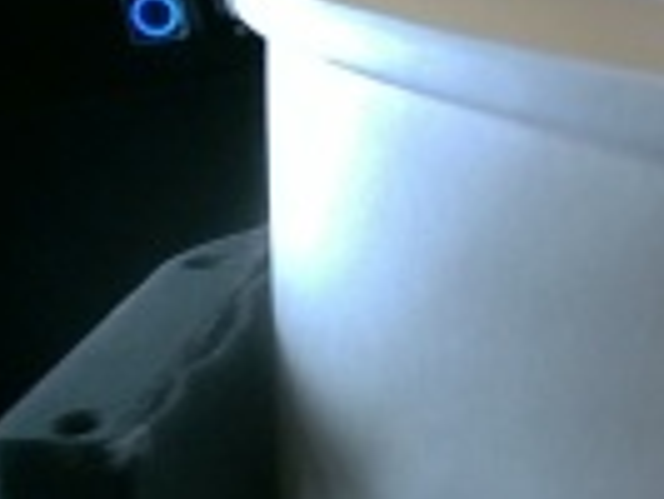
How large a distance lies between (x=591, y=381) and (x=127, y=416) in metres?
0.030

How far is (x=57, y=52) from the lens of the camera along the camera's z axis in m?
1.538

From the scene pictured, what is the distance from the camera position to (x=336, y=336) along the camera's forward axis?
0.234 feet

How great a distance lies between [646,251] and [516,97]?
0.010m

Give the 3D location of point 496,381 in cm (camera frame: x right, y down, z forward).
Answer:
(0.9, 0.8, 6.2)

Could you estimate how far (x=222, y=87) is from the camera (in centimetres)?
149.8

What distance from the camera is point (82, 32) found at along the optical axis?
1.530 meters

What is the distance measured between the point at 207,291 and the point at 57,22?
1513 millimetres

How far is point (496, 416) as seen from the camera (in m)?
0.063

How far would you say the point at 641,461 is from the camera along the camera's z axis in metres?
0.059

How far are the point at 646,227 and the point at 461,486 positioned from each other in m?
0.022

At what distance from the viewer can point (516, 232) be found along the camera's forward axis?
0.057m

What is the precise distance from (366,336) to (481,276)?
0.037ft

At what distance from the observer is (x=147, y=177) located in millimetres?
1511

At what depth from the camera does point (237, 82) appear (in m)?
1.495

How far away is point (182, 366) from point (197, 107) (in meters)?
1.448

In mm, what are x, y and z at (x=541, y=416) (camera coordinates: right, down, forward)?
(12, 10, 61)

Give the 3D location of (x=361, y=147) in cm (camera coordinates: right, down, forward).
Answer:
(0.2, -0.6, 6.3)
